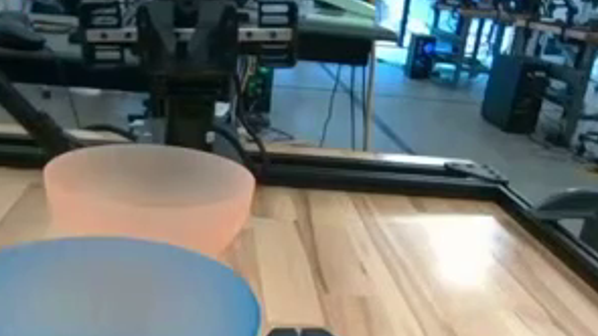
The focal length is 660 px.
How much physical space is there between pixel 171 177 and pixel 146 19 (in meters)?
0.146

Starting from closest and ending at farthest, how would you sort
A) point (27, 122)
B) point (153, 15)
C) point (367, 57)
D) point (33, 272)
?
point (33, 272), point (153, 15), point (27, 122), point (367, 57)

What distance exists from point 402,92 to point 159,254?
5.615m

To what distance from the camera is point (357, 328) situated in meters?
0.479

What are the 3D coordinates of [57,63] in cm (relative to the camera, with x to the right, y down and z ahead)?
(-39.9, -17.1, 107.9)

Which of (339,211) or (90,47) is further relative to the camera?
(339,211)

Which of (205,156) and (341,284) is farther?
(205,156)

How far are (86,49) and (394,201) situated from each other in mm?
393

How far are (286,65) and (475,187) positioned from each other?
33.8 cm

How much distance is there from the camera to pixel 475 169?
0.876 metres

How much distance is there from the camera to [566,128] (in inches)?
181.83

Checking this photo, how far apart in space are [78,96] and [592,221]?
81.9cm

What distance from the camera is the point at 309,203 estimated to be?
73.3 centimetres

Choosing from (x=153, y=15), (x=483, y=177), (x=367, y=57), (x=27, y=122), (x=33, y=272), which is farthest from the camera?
(x=367, y=57)

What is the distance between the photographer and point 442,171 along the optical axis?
2.794 ft

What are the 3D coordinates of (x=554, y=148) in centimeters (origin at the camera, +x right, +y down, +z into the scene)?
(173.3, -11.8, 466.8)

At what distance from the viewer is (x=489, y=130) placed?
499.4 centimetres

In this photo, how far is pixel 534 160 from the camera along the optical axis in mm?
4362

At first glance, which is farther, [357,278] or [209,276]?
[357,278]

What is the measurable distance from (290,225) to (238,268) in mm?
122

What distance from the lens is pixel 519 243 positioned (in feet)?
2.323

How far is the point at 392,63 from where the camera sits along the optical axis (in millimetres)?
5451

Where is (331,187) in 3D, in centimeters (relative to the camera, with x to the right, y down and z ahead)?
(3.7, 2.4, 78.4)
